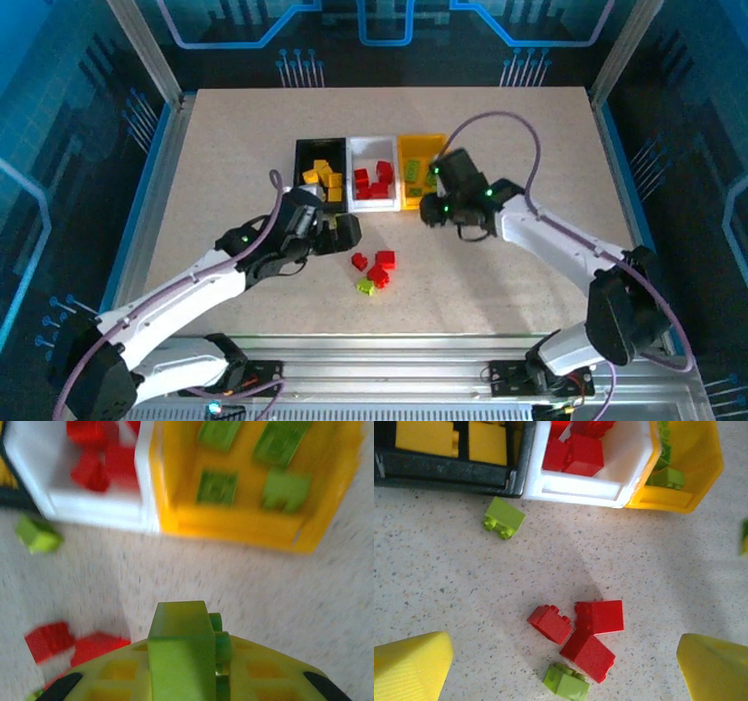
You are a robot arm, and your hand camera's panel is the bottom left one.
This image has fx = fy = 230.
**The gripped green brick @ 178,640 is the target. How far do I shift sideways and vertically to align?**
0.4 cm left; 2.2 cm up

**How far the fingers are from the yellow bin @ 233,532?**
10.6 cm

